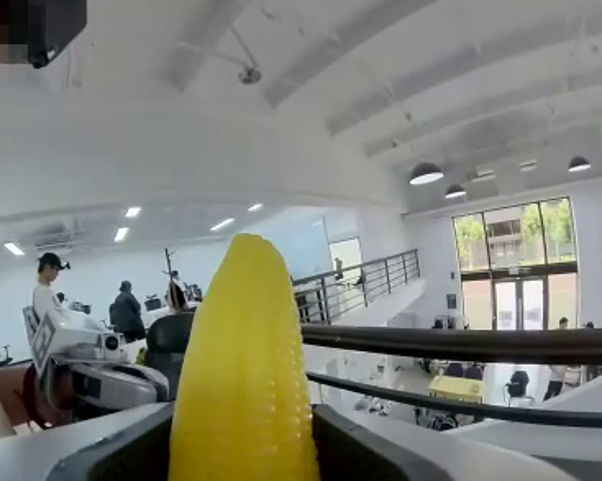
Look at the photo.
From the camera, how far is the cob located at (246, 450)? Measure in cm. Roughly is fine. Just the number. 7
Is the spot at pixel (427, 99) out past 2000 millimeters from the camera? yes
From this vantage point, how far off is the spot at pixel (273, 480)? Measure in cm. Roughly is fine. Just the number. 6
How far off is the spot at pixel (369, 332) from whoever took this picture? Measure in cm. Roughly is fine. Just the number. 77
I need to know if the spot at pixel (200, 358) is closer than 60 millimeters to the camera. no
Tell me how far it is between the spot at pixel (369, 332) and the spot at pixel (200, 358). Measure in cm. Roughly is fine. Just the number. 78
